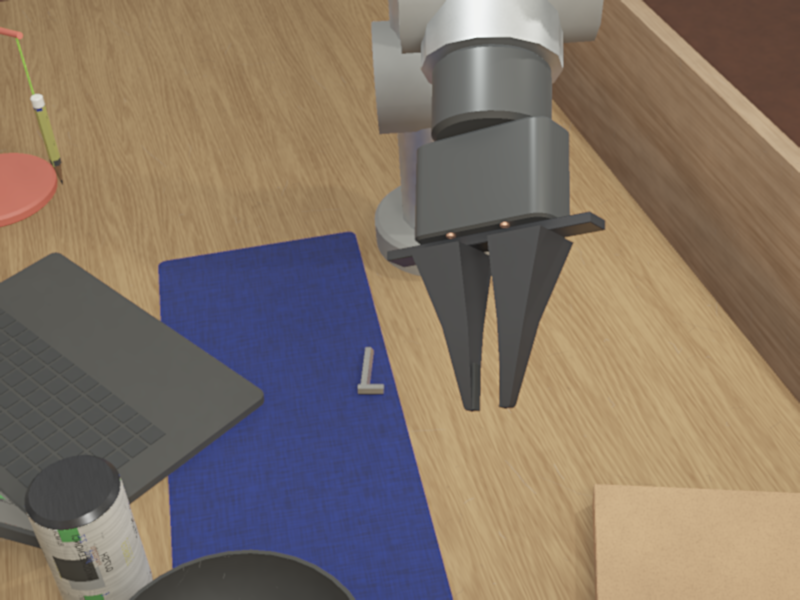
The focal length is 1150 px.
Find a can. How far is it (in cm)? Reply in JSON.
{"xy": [87, 530], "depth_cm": 77.5}
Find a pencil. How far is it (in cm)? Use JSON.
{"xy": [47, 134], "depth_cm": 108.9}
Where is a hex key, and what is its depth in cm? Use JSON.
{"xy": [366, 375], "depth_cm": 101.7}
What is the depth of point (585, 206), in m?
1.21
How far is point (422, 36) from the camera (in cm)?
63.8
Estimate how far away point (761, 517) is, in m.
0.86
